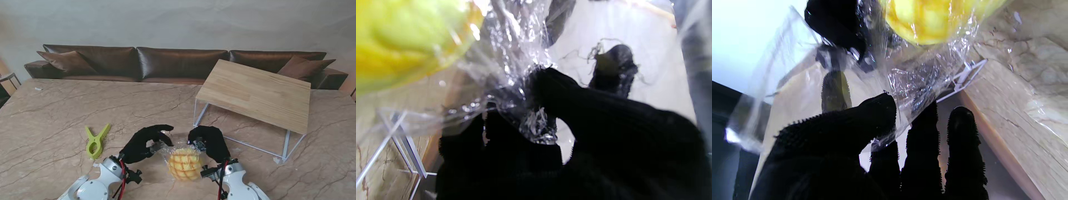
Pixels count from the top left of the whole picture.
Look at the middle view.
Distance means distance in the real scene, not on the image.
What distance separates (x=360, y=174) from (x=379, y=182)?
6.2 centimetres

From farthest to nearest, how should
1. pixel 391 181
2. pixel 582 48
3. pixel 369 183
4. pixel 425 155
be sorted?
pixel 582 48
pixel 425 155
pixel 391 181
pixel 369 183

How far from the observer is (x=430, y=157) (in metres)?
0.39

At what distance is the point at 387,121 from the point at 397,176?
0.14 m

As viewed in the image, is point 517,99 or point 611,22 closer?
point 517,99

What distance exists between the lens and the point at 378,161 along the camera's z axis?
0.20m

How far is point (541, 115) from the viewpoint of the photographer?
99 mm

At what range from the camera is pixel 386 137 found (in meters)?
0.20

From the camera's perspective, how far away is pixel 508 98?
9.5 centimetres

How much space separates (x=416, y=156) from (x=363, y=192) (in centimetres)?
14.2

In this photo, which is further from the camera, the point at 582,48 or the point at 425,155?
the point at 582,48

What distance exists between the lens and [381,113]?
0.18 meters

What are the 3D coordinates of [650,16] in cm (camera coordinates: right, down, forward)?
(72.7, -51.5, 93.0)

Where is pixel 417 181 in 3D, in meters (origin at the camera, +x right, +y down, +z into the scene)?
(-0.281, 0.197, 0.362)

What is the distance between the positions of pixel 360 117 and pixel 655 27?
1.27 meters

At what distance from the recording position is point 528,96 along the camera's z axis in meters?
0.10

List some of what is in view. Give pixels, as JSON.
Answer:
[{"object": "film", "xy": [536, 125]}]

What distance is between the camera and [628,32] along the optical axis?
2.682ft
